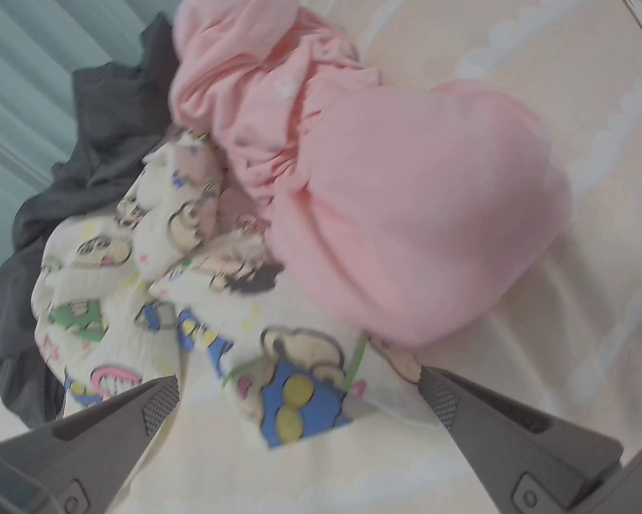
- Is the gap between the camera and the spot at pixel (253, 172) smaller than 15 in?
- yes
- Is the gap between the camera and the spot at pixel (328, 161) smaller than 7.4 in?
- yes
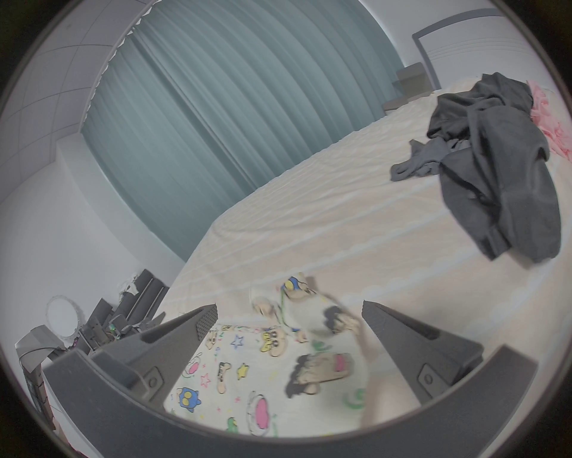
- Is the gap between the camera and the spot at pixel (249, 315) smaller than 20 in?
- yes
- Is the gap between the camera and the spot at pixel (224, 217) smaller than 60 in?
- yes
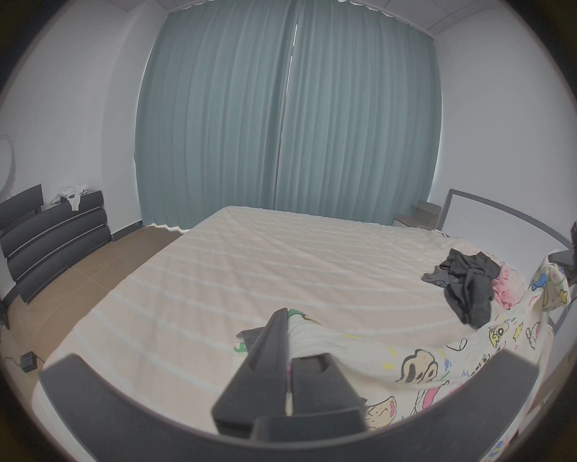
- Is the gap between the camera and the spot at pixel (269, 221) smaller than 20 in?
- no
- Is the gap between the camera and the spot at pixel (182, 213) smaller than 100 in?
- yes
